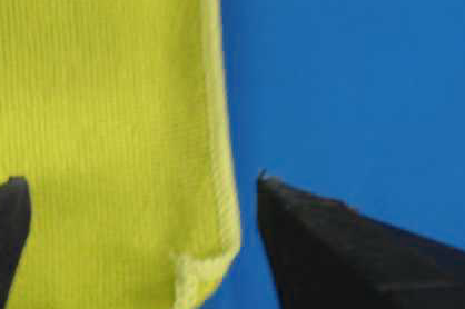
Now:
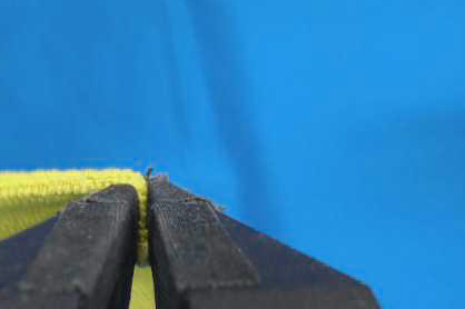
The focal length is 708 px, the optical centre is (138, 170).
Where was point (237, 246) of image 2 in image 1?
on the gripper
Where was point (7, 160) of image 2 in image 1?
out of view
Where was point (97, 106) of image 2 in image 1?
out of view
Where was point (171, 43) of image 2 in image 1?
out of view
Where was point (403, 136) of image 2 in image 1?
out of view
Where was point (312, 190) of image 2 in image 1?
out of view
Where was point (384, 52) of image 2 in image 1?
out of view
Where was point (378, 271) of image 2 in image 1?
out of view
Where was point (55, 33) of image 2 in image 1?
out of view
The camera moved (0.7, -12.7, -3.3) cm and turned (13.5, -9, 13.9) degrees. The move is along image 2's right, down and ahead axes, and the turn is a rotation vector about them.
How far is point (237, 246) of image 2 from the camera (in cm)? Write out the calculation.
In image 1: it moves with the camera, so can't triangulate
Depth ≈ 9.8 cm
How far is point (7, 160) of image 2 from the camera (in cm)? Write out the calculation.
In image 1: out of view, so can't triangulate
Depth ≈ 30.9 cm
